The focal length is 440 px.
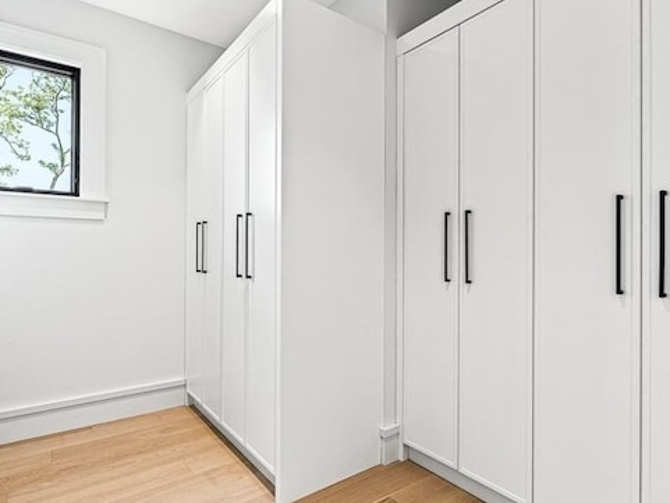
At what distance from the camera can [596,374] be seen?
4.71 feet

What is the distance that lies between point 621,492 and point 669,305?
62 centimetres

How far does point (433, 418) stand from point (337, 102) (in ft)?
5.01

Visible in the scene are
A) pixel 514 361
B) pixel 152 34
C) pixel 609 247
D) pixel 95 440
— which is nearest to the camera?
pixel 609 247

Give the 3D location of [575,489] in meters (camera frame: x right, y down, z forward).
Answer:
(0.83, 0.82, 1.49)

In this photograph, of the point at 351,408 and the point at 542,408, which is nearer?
the point at 542,408

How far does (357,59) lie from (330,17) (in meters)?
0.22

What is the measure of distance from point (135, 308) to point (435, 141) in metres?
2.14

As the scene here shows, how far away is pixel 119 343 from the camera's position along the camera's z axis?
9.21ft

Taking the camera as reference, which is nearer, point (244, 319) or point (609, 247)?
point (609, 247)

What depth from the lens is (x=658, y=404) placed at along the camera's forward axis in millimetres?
1292

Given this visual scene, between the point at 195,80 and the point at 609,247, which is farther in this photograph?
the point at 195,80

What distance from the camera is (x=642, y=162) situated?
1326 mm

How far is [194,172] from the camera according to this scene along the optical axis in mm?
2907

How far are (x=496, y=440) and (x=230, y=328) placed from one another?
4.62 ft

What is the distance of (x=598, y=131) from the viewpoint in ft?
4.70

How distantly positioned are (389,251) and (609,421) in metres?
1.15

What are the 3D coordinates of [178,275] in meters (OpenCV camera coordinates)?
(-1.07, 0.16, 3.04)

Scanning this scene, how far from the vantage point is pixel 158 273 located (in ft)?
9.72

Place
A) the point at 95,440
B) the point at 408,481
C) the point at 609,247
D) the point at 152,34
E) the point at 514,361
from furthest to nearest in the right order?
the point at 152,34 > the point at 95,440 > the point at 408,481 > the point at 514,361 > the point at 609,247

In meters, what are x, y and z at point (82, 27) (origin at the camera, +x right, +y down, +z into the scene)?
(-1.52, -1.35, 2.70)

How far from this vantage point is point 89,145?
2708 millimetres

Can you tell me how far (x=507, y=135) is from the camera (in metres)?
1.70
